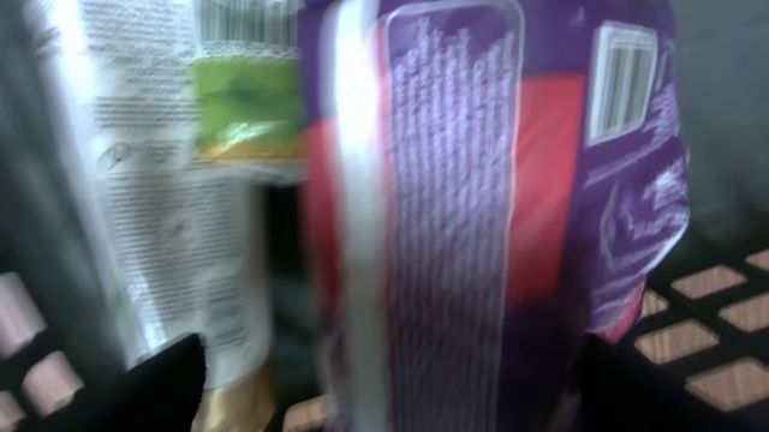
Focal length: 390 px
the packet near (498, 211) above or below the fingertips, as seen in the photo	Above.
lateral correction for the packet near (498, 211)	Right.
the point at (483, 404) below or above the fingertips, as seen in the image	Below.
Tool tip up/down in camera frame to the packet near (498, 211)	Up.
